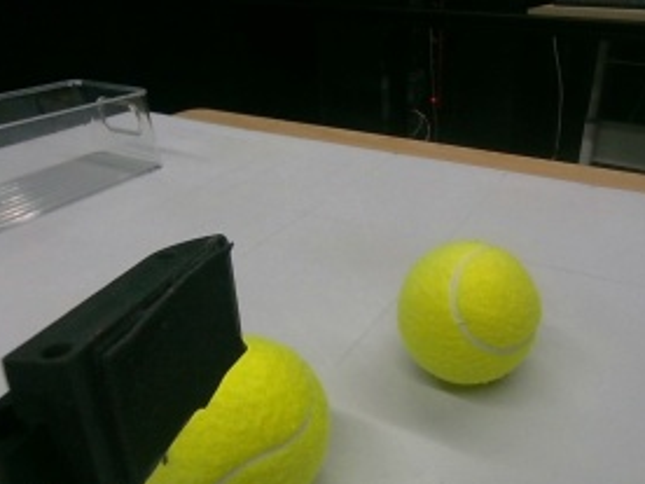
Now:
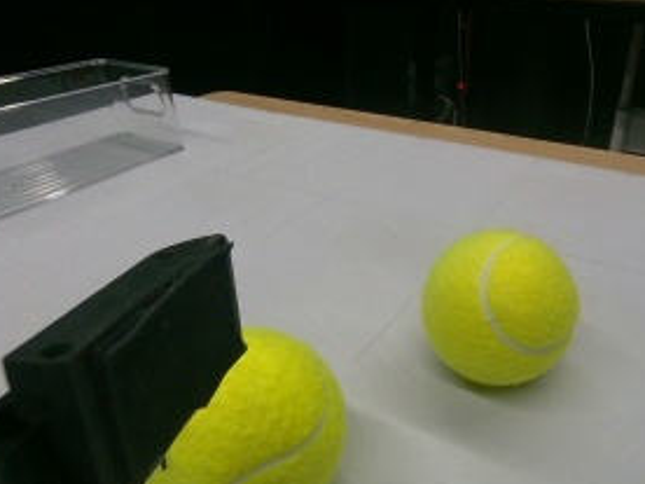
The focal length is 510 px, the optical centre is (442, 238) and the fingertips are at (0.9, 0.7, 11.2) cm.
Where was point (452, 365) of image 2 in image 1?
[425, 366]
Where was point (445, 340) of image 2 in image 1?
[418, 343]
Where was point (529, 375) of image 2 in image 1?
[496, 373]
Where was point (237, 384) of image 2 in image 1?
[230, 385]
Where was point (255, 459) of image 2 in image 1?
[249, 452]
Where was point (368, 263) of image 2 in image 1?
[345, 274]
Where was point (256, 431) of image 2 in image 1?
[249, 426]
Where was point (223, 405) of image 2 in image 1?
[218, 404]
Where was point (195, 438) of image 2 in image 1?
[193, 434]
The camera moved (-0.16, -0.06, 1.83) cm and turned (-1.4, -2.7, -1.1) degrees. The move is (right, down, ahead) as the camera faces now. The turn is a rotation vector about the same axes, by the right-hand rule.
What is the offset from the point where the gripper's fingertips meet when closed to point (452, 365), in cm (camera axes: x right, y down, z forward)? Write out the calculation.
Match in image 1: (425, 366)
Lens distortion: small
Corrected for the turn = (425, 366) rotated by (1.4, 2.7, 1.1) degrees = (447, 353)
Disparity in y = 353 − 365 = -12 px
Pixels from centre = 353 − 238 = 115 px
Depth = (focal length × move down − pixels from centre × move ahead) / disparity = (510 × (-0.06) − 115 × 1.83) / (-12) = (-30.6 − 210.45) / (-12) = -241.05 / (-12) = 20.1 cm
Right of the camera = (x − centre x) × depth / focal length = (452 − 442) × 20.1 / 510 = 0.4 cm
Down from the camera = (y − centre y) × depth / focal length = (365 − 238) × 20.1 / 510 = 5.0 cm
From the fingertips = (right, down, depth) − fingertips = (0.4, 5.0, 20.1) − (0.9, 0.7, 11.2) = (-0.5, 4.3, 8.9) cm
Between the fingers? no
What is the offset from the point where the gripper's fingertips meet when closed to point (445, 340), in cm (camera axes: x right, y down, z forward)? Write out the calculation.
Match in image 1: (418, 343)
Lens distortion: small
Corrected for the turn = (418, 343) rotated by (1.4, 2.7, 1.1) degrees = (440, 330)
Disparity in y = 330 − 340 = -10 px
Pixels from centre = 330 − 238 = 92 px
Depth = (focal length × move down − pixels from centre × move ahead) / disparity = (510 × (-0.06) − 92 × 1.83) / (-10) = (-30.6 − 168.36) / (-10) = -198.96 / (-10) = 19.9 cm
Right of the camera = (x − centre x) × depth / focal length = (445 − 442) × 19.9 / 510 = 0.1 cm
Down from the camera = (y − centre y) × depth / focal length = (340 − 238) × 19.9 / 510 = 4.0 cm
From the fingertips = (right, down, depth) − fingertips = (0.1, 4.0, 19.9) − (0.9, 0.7, 11.2) = (-0.8, 3.3, 8.7) cm
Between the fingers? no
